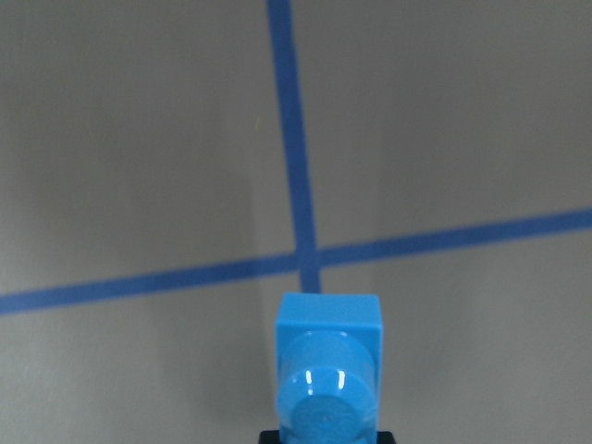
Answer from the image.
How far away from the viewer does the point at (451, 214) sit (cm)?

20.6 cm

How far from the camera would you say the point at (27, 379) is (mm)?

221 mm

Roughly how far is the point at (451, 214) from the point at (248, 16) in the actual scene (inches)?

5.0 in

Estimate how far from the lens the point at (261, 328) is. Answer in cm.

21.8 cm

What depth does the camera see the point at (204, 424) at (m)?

0.231 m

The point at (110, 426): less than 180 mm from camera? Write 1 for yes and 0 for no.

0

